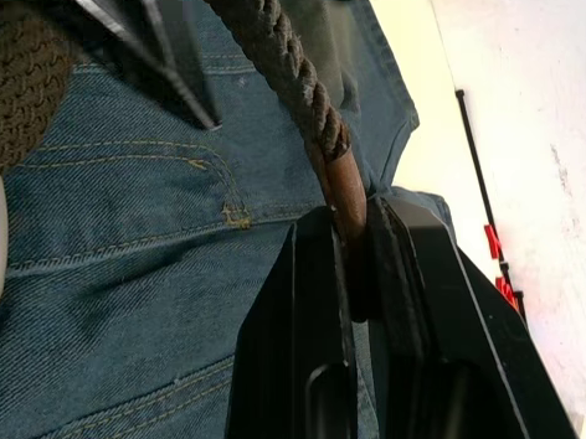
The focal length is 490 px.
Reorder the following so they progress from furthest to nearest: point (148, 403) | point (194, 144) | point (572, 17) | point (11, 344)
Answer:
point (572, 17)
point (194, 144)
point (148, 403)
point (11, 344)

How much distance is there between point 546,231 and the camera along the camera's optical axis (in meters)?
0.57

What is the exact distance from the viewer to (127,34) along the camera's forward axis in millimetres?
68

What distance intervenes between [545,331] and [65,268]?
0.58m

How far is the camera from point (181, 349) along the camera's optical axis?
19.1 cm

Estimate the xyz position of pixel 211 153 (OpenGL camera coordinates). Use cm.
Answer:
(-3.8, 3.1, -22.9)

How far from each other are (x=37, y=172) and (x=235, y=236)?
0.287 ft

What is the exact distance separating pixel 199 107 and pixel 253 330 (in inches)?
1.45

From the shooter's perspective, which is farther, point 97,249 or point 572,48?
point 572,48

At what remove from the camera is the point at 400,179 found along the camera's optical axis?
0.41m

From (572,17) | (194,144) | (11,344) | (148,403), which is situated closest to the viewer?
(11,344)

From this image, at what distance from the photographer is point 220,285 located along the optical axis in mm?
208

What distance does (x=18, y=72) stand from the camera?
11.5 cm

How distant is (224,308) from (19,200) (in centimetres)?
8.9

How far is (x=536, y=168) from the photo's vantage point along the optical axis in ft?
1.89

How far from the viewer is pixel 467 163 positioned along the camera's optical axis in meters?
0.59

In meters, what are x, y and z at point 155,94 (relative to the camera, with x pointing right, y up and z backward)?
(-0.022, 0.020, -0.080)

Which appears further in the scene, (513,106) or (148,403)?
(513,106)

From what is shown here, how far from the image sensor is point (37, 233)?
0.517 feet

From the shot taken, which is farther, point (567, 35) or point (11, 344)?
point (567, 35)

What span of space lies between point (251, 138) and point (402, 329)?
20.4cm

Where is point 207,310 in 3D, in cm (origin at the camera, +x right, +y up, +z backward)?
(-3.5, -3.7, -20.2)
